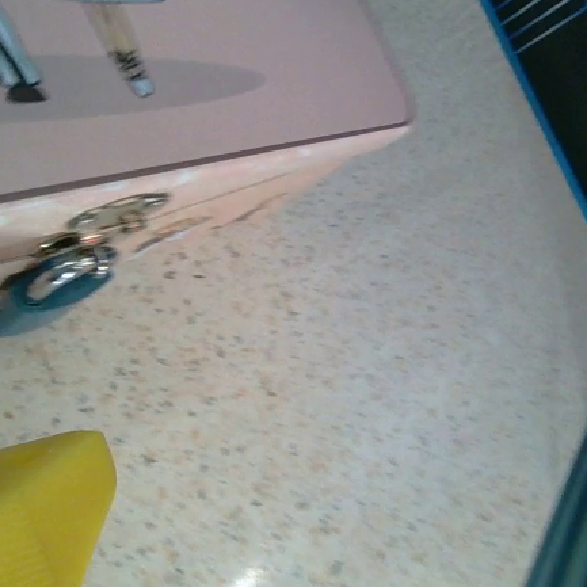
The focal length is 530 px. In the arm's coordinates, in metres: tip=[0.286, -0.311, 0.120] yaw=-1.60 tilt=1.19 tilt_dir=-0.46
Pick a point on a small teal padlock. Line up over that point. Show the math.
Small teal padlock: pixel (41, 296)
Going straight down, the gripper lands at: (118, 507)
Gap right in the picture ≈ -0.046 m
Gap up in the picture ≈ 0.038 m
Picture right, in the arm's axes = (cos(yaw), sin(yaw)) = (cos(-1.60), sin(-1.60)) = (-0.029, -1.000)
Picture up, in the arm's axes = (-sin(yaw), cos(yaw)) = (1.000, -0.029)
Move = gap right × picture right + gap up × picture up = -0.046 × (-0.029, -1.000) + 0.038 × (1.000, -0.029) = (0.039, 0.045) m
Goal = tip + move = (0.286, -0.311) + (0.039, 0.045) = (0.325, -0.266) m
Length of the move = √(0.039² + 0.045²) = 0.060 m
Lined up already (within 0.02 m)? 0.060 ≥ 0.02, so no
